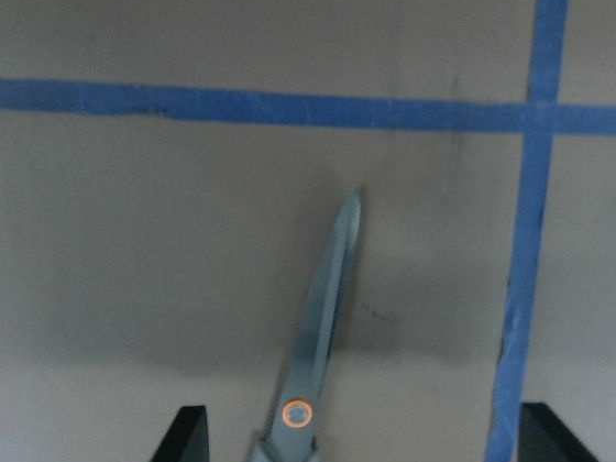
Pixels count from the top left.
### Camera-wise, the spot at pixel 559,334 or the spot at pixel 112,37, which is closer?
The spot at pixel 112,37

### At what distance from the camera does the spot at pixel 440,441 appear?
19.2 cm

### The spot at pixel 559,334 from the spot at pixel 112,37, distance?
18.3 cm

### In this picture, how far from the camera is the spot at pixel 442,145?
16.9 cm

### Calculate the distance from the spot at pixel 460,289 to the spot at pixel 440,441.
6.1 cm

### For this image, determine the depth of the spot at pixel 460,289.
17.9 cm

